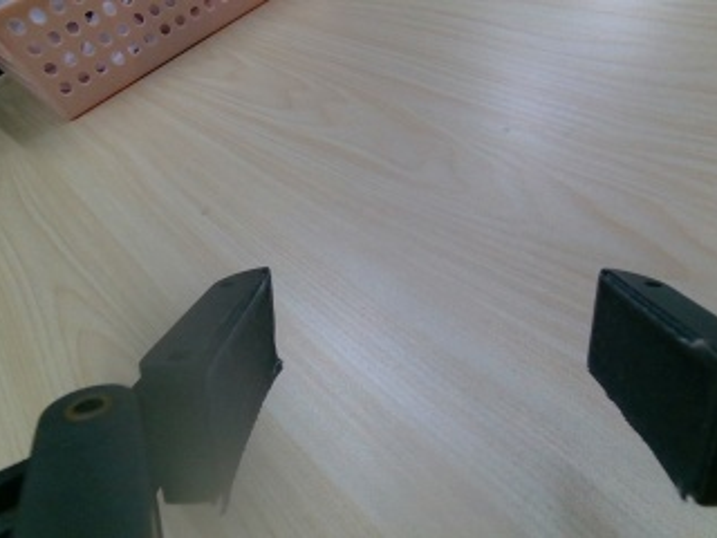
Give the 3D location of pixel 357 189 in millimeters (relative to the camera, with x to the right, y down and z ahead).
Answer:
(0, -40, 243)

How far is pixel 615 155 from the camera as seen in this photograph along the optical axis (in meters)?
0.210

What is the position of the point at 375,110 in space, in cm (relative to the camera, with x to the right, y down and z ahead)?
(1.0, -9.2, 28.4)

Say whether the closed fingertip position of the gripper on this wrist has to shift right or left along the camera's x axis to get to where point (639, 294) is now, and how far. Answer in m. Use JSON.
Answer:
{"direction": "right", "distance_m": 0.033}

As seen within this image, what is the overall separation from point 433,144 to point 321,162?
6.1cm

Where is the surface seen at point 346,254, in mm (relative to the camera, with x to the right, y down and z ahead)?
(-5, -6, 217)

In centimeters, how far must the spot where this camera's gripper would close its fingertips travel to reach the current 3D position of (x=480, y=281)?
8.2

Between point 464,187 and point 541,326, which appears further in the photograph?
point 464,187

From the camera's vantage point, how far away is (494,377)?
161 millimetres

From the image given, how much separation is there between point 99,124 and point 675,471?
0.409 metres

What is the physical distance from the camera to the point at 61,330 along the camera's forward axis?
9.26 inches

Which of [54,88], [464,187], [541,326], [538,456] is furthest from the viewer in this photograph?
[54,88]

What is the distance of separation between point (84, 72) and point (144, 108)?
0.056 meters

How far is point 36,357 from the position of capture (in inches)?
8.98

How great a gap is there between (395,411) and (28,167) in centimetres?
33.3

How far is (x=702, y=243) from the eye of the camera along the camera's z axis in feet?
0.559

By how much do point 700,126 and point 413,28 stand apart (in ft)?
0.670

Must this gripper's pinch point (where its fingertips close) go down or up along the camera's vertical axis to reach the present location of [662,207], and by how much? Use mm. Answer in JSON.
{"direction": "up", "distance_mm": 31}

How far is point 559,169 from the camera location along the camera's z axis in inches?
8.44

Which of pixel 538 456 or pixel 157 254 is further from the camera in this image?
pixel 157 254

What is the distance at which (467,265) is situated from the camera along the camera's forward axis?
194 millimetres

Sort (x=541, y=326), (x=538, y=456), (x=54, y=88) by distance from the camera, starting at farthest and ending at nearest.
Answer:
(x=54, y=88) > (x=541, y=326) > (x=538, y=456)

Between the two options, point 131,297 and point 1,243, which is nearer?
point 131,297

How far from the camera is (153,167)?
0.309m

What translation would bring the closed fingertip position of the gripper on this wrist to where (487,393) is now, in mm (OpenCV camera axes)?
(27, 35, 46)

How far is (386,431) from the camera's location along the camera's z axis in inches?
6.28

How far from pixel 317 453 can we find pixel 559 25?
284 millimetres
